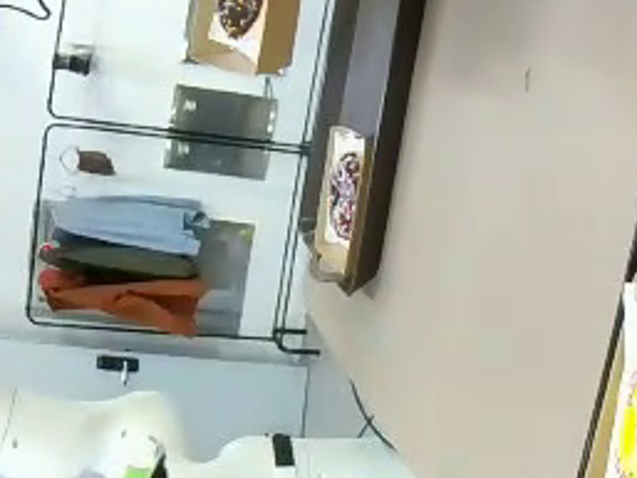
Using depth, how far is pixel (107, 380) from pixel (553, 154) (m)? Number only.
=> 4.10
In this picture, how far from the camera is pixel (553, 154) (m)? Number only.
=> 0.57
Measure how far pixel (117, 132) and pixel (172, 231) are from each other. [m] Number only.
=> 0.54
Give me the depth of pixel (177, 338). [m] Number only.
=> 4.44
